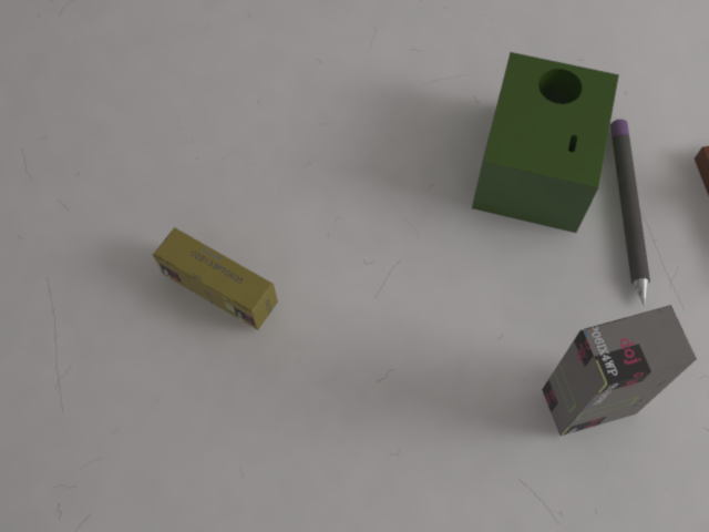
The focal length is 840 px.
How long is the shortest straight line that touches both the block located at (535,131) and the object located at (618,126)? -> Approximately 8 millimetres.
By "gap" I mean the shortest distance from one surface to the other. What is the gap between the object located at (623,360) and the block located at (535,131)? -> Approximately 90 millimetres.
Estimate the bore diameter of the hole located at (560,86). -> Approximately 26 millimetres.
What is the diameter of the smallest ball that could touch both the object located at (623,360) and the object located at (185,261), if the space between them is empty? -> Approximately 164 millimetres.
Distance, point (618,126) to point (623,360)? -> Approximately 214 millimetres.
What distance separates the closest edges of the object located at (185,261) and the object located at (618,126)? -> Approximately 214 millimetres.
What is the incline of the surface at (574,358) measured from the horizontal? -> Approximately 90 degrees.
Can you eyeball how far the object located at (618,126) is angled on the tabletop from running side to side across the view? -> Approximately 89 degrees.
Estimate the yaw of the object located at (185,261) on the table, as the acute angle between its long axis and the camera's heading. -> Approximately 57 degrees.
